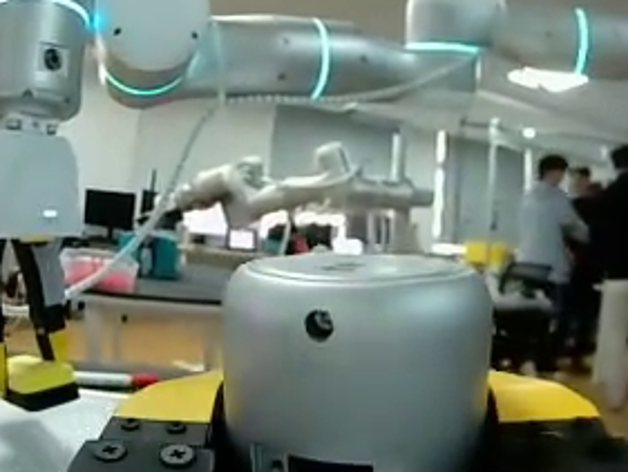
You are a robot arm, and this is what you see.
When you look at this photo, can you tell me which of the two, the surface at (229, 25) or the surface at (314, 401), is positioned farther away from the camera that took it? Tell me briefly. The surface at (229, 25) is the farther one.
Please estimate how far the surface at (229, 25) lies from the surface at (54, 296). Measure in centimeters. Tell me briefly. approx 32.0 cm
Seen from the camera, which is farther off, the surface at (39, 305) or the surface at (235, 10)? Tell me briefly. Farther: the surface at (235, 10)
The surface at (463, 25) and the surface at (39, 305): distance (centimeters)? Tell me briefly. Somewhere around 57.3 cm.
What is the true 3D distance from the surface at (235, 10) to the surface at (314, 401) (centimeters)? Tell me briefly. Roughly 379.5 cm in a straight line.
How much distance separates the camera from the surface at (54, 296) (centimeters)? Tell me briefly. Close to 35.5 cm.
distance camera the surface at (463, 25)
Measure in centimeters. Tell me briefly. The depth is 54.6 cm.
